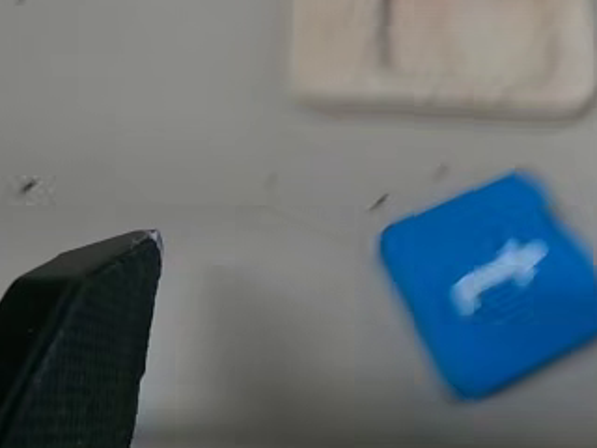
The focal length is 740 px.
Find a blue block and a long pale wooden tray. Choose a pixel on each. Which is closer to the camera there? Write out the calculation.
Blue block: at (500, 288), depth ~ 12.1 cm
Long pale wooden tray: at (405, 40), depth ~ 14.8 cm
Depths: 12.1 < 14.8
Closer to the camera: blue block
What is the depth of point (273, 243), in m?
0.128
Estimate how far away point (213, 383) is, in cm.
11.6
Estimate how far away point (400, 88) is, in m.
0.142
